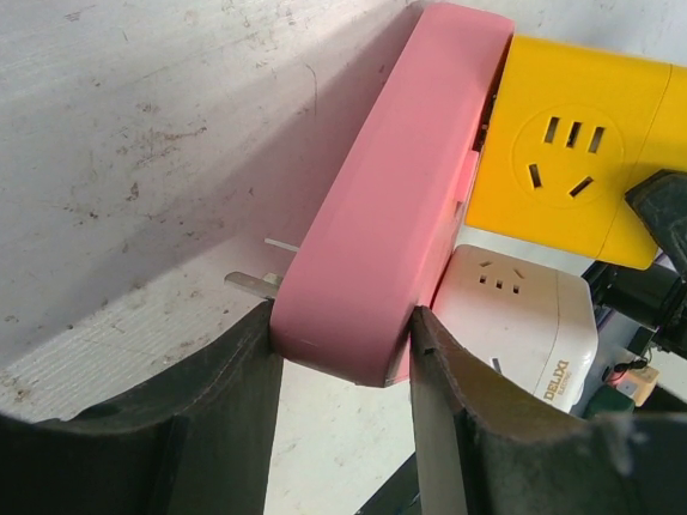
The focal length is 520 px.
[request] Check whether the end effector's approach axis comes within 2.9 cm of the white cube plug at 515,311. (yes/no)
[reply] no
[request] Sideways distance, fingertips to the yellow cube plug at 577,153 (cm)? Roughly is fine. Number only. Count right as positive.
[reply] 7
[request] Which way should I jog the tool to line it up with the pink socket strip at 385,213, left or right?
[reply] right
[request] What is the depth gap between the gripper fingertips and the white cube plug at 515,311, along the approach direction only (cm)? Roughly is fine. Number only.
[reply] 2
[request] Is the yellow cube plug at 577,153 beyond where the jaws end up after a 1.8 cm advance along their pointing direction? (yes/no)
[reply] yes
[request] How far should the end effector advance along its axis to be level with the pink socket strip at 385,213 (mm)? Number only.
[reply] 11
